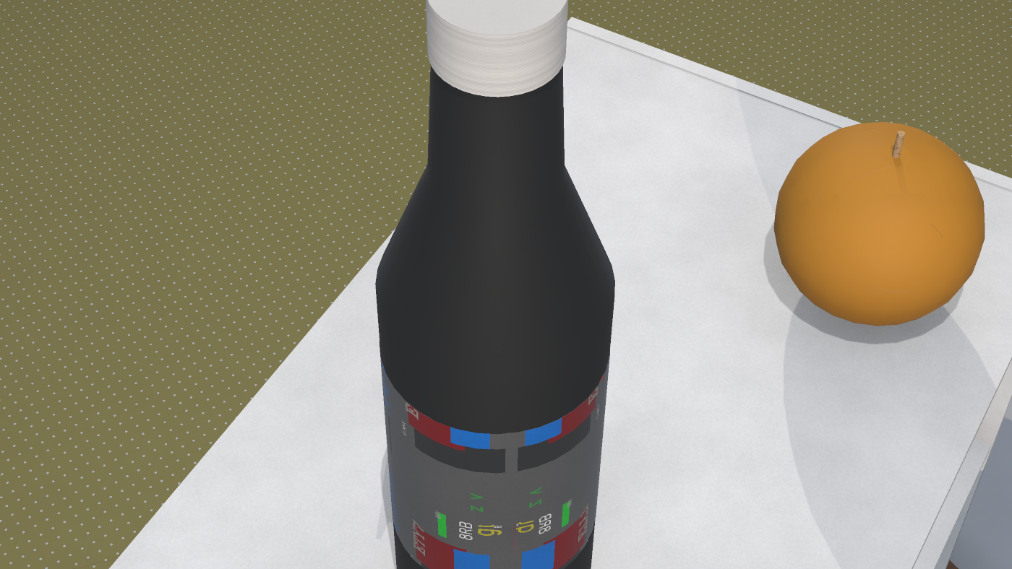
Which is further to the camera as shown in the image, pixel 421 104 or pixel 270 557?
pixel 421 104

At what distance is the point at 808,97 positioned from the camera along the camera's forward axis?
250.7 centimetres

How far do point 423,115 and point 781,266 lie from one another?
6.203 feet

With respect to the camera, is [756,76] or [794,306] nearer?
[794,306]

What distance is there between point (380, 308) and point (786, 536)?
186 millimetres

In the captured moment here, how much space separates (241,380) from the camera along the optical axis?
2.15 meters

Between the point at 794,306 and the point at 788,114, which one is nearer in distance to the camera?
the point at 794,306

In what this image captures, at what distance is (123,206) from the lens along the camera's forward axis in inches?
92.42

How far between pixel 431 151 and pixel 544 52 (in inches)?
1.71

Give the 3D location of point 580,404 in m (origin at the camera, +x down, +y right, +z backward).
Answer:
(0.030, 0.019, -0.426)

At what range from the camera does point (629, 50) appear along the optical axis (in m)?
0.69

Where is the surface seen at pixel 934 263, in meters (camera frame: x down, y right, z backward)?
(-0.007, 0.140, -0.552)

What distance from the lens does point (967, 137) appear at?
2454mm

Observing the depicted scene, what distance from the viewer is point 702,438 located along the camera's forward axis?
56.2 centimetres

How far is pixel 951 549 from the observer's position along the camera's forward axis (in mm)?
803

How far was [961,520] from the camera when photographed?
0.79m

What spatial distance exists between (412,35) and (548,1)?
7.451ft
